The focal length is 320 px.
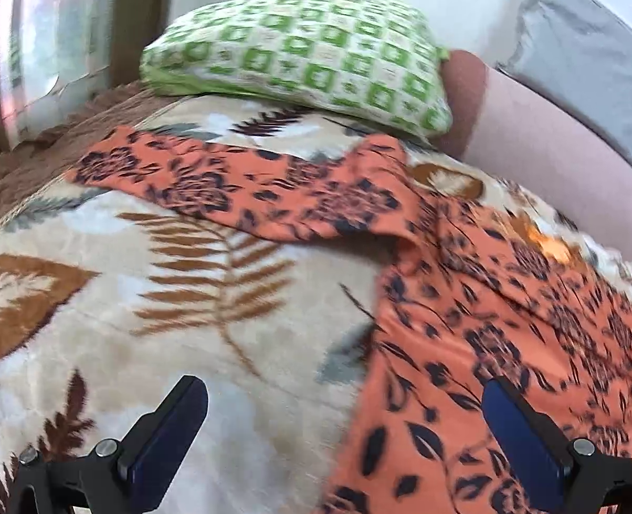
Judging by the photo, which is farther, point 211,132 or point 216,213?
point 211,132

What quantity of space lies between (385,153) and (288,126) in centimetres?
18.9

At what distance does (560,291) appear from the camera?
13.12 inches

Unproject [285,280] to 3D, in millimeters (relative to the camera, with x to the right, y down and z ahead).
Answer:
(-25, 19, 262)

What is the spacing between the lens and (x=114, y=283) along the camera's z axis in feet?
0.724

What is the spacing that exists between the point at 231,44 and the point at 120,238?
32.2cm

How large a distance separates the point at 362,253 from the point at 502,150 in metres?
0.447

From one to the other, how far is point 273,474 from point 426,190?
390 mm

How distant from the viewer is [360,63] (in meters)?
0.413

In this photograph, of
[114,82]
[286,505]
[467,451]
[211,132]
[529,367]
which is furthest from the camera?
[114,82]

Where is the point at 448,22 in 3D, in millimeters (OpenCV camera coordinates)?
(323, -622, 627)

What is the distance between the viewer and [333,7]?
0.420 metres

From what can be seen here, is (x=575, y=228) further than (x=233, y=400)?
Yes

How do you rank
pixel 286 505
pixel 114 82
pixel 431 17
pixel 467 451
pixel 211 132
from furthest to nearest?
pixel 114 82
pixel 431 17
pixel 211 132
pixel 467 451
pixel 286 505

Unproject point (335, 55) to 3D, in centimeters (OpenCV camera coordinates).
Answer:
(2.2, -29.7, 40.9)

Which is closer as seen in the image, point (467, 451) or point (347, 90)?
point (467, 451)

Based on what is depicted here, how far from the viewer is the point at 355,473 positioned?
155 millimetres

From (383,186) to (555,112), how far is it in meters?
0.584

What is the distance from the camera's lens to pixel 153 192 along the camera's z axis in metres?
0.294

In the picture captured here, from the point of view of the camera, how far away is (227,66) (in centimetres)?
40.1

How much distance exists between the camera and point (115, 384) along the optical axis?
0.168 meters

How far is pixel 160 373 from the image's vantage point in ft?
0.596

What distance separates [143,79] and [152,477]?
53.8cm
